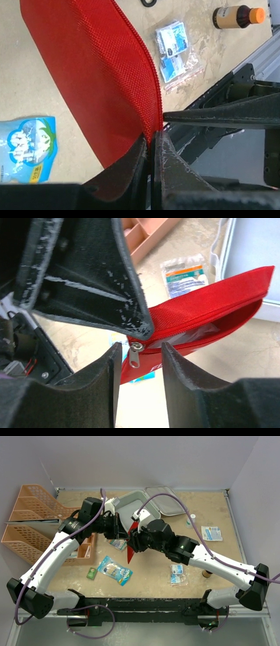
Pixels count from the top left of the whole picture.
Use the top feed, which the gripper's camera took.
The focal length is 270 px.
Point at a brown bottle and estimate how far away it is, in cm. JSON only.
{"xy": [238, 17], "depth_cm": 51.6}
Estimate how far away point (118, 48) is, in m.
0.140
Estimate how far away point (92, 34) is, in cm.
13.9
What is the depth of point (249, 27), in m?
0.658
